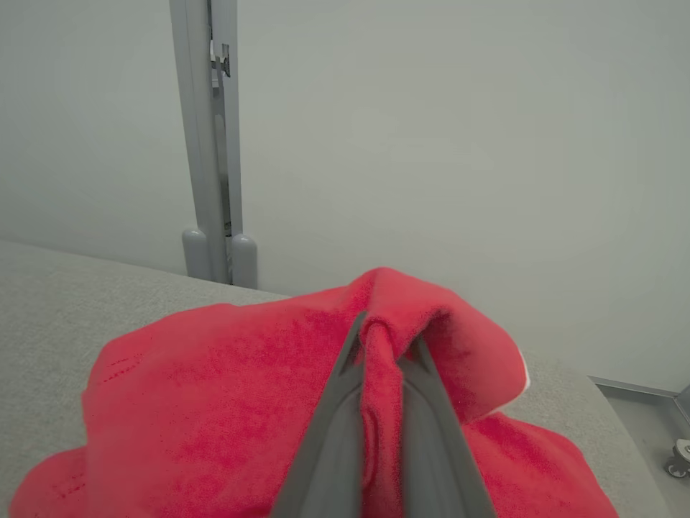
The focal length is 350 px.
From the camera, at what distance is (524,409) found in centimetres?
25.5

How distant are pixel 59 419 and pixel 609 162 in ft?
1.790

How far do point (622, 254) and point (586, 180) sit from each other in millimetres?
139

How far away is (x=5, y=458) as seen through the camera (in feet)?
0.590

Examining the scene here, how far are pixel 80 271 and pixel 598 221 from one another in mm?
571

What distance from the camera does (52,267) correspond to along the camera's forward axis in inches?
12.82

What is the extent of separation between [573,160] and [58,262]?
1.762ft

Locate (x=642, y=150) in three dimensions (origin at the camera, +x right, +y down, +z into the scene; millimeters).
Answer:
(341, -127, 381)

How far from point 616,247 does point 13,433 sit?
61.6cm

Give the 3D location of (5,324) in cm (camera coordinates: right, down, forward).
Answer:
(-23.6, 4.6, 25.7)

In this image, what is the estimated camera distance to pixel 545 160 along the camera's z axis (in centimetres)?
40.2

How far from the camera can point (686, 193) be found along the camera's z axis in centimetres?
40.0

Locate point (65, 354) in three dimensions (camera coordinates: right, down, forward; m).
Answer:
(-0.184, 0.063, 0.242)

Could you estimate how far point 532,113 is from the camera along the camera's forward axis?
38.1 centimetres

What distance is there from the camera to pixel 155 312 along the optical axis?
29.5 centimetres

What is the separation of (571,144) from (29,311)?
529 mm

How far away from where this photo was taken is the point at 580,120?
0.375 m

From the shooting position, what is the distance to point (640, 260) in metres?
0.462
